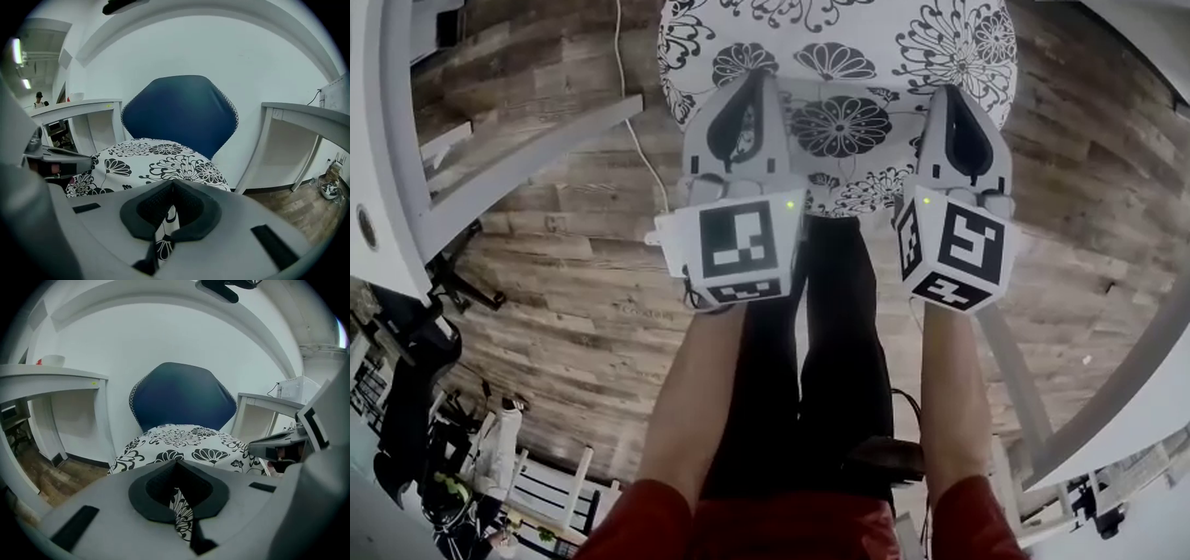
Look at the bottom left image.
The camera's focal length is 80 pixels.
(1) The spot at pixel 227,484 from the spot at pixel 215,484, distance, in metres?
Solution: 0.010 m
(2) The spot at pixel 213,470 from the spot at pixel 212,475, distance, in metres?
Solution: 0.009 m
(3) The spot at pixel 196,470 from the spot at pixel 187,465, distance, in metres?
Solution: 0.014 m
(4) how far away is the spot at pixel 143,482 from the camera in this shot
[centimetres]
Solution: 5.5 cm
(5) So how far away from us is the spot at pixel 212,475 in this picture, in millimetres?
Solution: 64 mm
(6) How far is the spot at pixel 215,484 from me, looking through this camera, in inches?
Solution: 2.0 in
